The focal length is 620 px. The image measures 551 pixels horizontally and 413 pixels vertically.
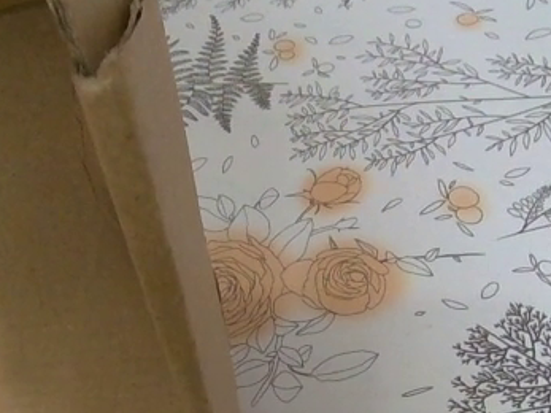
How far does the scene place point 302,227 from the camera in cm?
22.3

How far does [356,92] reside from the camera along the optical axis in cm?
26.2

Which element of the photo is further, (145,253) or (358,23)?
(358,23)

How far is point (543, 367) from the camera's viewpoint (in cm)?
18.5

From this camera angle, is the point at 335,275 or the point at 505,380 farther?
the point at 335,275

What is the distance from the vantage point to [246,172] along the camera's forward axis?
241 millimetres

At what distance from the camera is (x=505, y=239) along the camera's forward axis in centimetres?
21.3

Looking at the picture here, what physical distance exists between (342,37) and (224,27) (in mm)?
55

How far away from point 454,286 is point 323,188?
0.194 feet

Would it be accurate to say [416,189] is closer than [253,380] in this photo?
No

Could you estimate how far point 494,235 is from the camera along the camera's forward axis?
215mm

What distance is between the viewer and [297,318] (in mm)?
201

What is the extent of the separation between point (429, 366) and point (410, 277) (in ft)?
0.103

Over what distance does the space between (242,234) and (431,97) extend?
0.315 ft

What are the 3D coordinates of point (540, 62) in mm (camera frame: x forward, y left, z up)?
(263, -105, 57)

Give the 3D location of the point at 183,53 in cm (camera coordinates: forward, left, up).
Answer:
(28.8, 4.3, 7.0)

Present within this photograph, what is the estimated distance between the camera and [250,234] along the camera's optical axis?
223mm

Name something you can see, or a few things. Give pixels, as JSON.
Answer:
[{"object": "wall", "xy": [164, 242]}]
